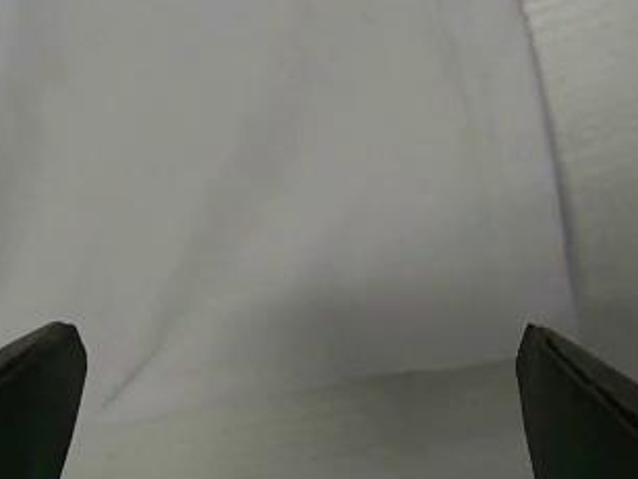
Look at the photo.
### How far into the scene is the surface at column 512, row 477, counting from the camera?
about 21.5 centimetres

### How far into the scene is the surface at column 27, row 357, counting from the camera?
about 12.4 centimetres

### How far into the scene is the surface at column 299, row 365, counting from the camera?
about 22.6 centimetres

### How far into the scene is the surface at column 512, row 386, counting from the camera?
about 21.0 centimetres

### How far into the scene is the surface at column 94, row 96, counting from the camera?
about 22.6 centimetres

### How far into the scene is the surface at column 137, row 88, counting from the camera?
about 22.2 centimetres

